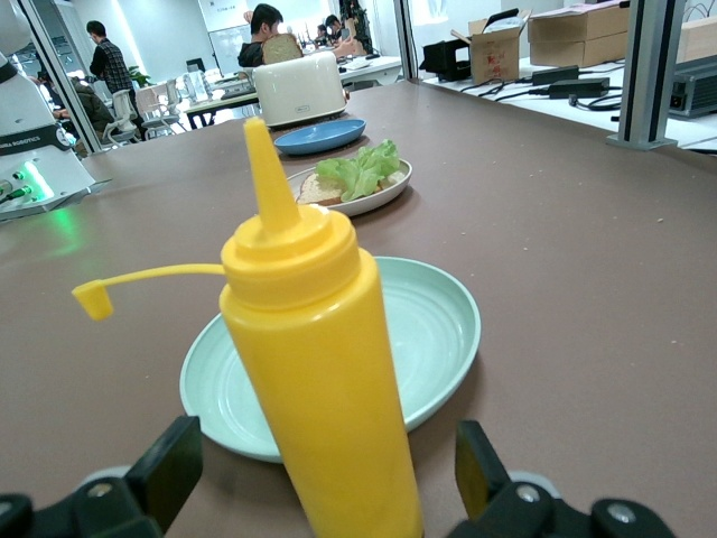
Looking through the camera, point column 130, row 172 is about 42.1 inches away.
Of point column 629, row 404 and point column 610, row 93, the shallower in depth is point column 629, row 404.
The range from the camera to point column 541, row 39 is 51.6 inches.
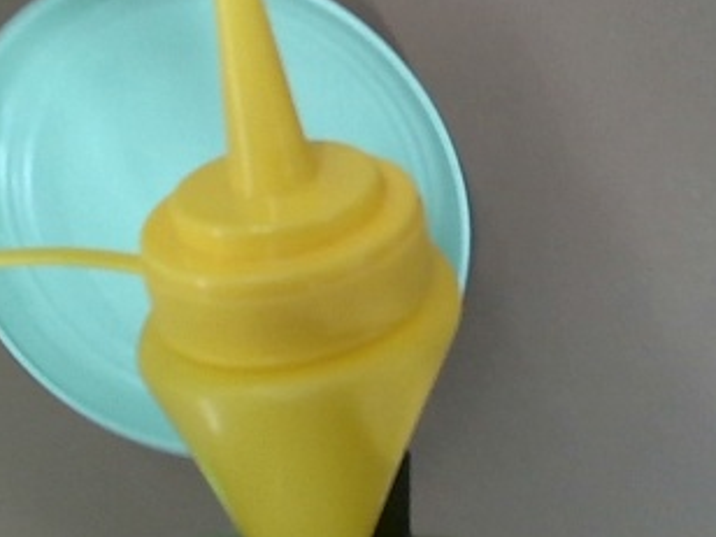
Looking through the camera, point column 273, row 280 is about 4.6 inches away.
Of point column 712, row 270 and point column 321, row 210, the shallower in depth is point column 321, row 210.
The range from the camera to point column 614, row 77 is 12.7 inches.
